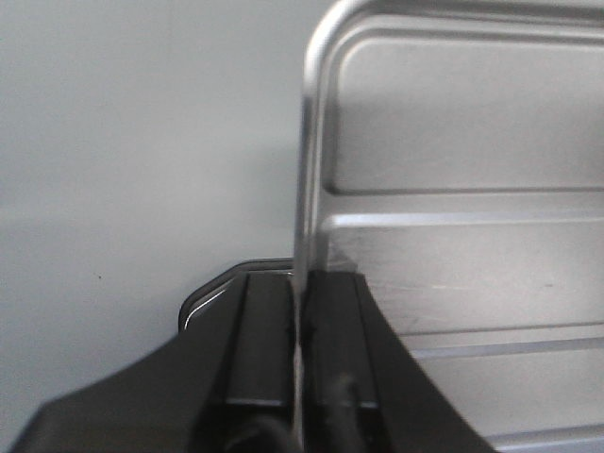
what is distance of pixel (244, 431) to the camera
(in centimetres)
7.2 centimeters
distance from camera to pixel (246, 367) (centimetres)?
8.0 centimeters
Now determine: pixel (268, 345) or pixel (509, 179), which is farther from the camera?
pixel (509, 179)
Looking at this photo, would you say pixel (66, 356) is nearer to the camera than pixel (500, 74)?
no
